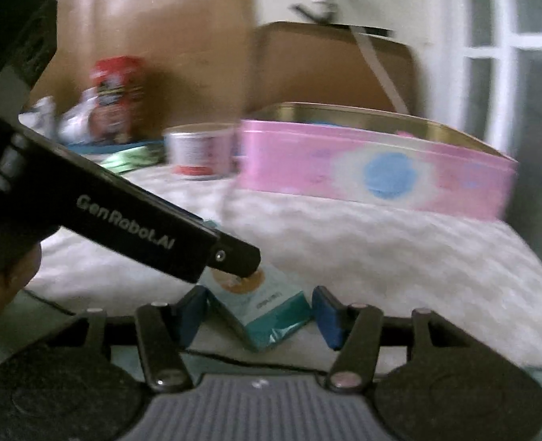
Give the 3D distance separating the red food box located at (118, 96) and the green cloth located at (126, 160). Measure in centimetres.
26 centimetres.
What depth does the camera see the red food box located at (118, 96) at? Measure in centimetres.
51 centimetres.
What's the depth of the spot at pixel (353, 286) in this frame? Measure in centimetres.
17 centimetres.
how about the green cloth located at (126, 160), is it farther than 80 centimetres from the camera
No.
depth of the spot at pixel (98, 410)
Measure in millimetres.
40 millimetres.
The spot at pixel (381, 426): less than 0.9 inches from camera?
No.
